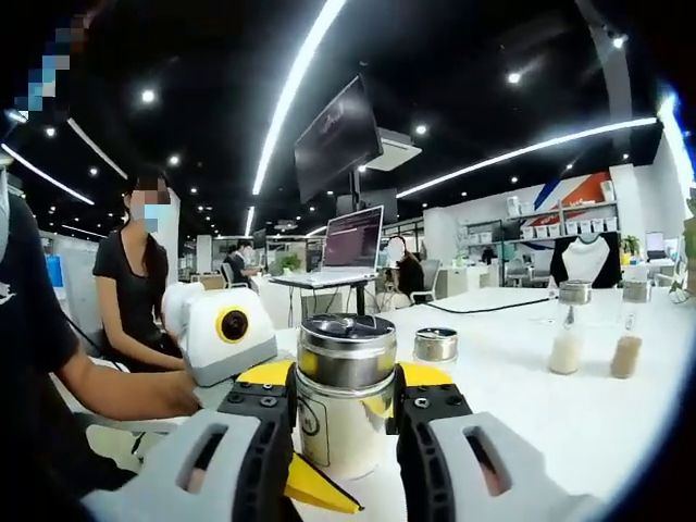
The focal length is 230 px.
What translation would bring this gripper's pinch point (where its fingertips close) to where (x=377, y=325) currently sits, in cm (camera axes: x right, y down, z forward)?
(0.3, -2.6, -2.9)

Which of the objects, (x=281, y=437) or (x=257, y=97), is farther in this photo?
(x=257, y=97)

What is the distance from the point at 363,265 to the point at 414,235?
530.1 cm

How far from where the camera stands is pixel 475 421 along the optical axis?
0.048 meters

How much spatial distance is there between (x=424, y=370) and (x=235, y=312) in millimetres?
123

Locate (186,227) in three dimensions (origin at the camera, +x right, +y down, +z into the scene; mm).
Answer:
(-4673, -963, 5548)

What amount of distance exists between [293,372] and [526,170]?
5814mm

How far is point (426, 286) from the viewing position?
2.366 metres

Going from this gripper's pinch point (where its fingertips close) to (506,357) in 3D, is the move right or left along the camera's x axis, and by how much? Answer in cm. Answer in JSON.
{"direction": "right", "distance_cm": 24.7}

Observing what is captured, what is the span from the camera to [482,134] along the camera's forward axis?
2960 millimetres

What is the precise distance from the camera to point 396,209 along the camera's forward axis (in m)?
1.988

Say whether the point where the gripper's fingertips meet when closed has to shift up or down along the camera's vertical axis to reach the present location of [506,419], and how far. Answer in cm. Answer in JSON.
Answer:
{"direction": "down", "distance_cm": 10.2}

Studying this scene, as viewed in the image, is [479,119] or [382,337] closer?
[382,337]

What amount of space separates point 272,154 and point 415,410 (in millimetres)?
4431

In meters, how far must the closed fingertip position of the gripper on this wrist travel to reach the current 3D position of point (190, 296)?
0.130

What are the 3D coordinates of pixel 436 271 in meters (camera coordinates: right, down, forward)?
(0.967, 0.114, 2.313)

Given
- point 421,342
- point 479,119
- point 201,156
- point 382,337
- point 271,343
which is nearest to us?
point 382,337

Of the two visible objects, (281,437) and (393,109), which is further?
(393,109)

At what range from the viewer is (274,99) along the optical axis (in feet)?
7.620

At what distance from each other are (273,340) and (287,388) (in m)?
0.099

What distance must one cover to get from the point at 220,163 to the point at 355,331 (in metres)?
4.747

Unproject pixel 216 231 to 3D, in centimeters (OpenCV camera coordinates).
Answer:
(-378.9, -86.9, 599.7)

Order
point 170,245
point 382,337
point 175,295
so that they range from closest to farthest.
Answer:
point 382,337 < point 175,295 < point 170,245

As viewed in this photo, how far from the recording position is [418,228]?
578.1cm

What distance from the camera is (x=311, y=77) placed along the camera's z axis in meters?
2.085

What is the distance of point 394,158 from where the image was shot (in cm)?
323.5

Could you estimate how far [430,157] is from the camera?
3969mm
